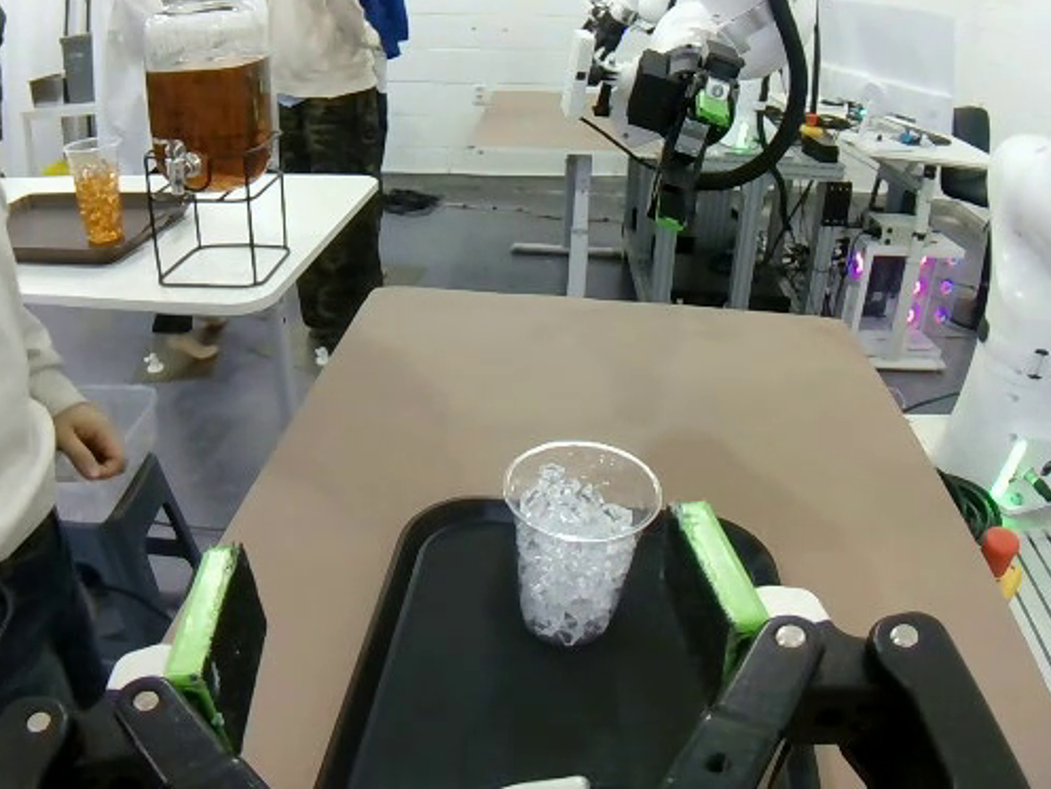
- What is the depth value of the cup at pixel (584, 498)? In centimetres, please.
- 43.1 centimetres, roughly.
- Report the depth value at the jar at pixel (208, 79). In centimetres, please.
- Looks like 80.1 centimetres.
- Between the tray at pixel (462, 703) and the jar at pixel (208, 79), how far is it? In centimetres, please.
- Just about 69.6 centimetres.
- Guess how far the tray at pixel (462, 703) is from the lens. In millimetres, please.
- 407 millimetres or so.
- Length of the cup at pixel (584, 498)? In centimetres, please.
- Somewhere around 12.0 centimetres.
